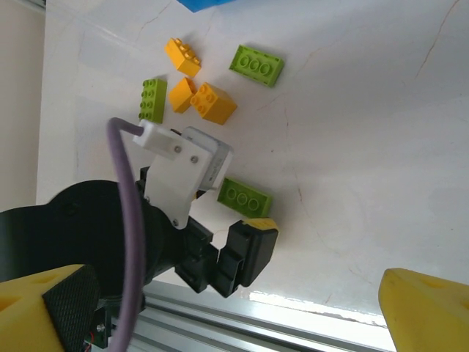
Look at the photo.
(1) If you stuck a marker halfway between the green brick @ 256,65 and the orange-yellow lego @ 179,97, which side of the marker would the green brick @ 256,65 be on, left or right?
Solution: right
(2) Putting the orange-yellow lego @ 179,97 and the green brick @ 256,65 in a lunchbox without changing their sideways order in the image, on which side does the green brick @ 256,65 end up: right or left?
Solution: right
